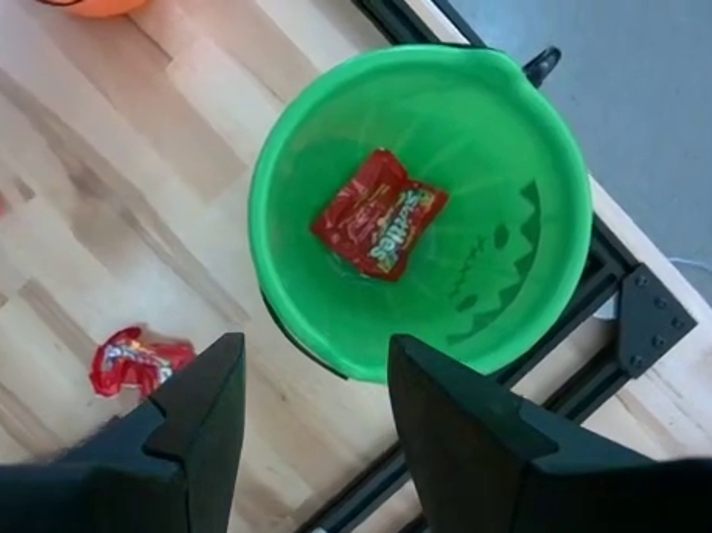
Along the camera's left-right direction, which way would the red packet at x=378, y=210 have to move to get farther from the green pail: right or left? left
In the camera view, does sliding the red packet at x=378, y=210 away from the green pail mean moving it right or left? left
